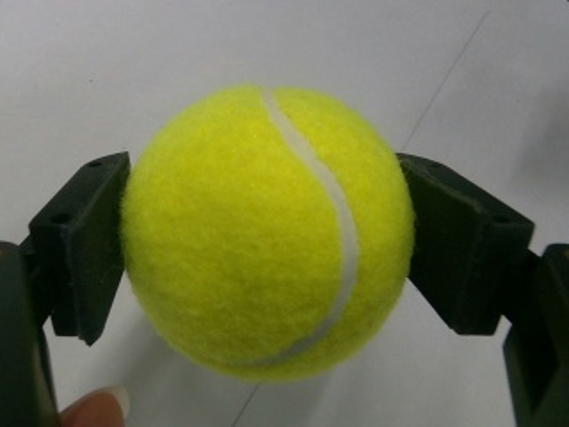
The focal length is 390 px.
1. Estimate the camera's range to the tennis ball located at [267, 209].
0.073 metres
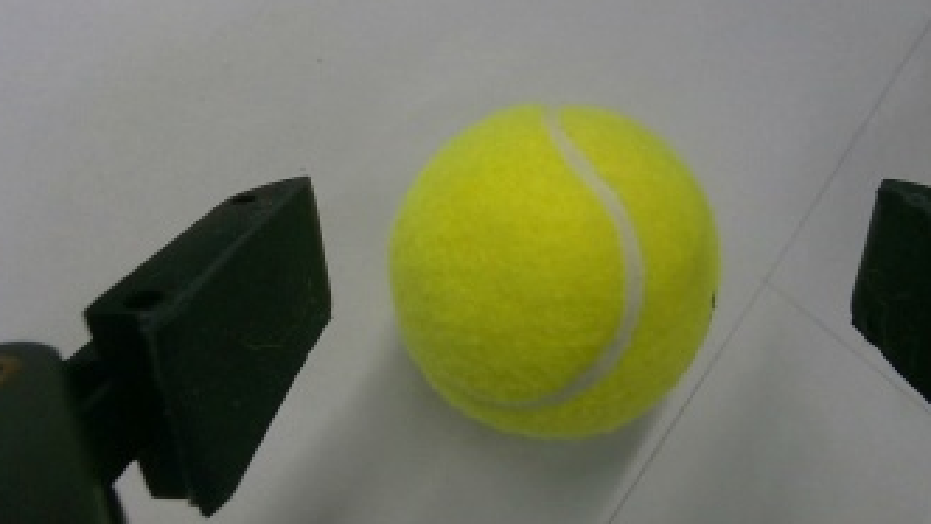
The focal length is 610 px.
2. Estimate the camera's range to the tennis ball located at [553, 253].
0.094 metres
